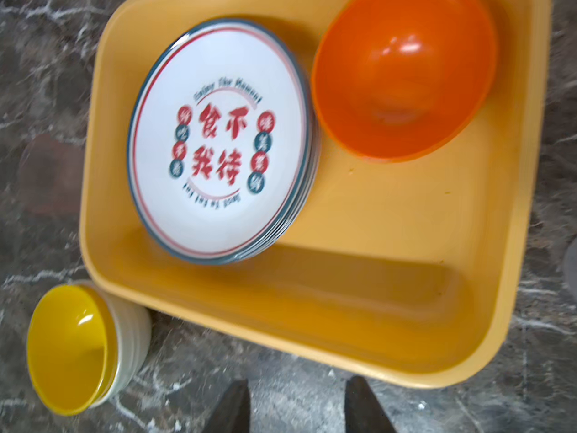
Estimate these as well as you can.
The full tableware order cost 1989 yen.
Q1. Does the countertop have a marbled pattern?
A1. Yes, it does.

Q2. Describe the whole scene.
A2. A yellow-orange tub on a dark marbled surface holds a stack of white plates with Chinese lettering and a bright orange bowl. Outside the tub, a stack of bowls or cups with a yellow one on top lies to the lower left. Two dark gripper fingers show at the bottom edge.

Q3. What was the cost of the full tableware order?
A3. The full tableware order cost 1989 yen.

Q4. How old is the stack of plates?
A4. The photo can't show how old the plates are.

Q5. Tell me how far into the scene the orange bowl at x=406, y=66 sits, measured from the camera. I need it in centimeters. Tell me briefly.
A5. I'd estimate 21.4 cm.

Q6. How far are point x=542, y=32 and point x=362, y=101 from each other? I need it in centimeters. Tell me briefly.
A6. ~10.5 cm

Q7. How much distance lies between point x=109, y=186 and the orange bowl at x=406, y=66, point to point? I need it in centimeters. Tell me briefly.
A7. That's roughly 29.0 cm.

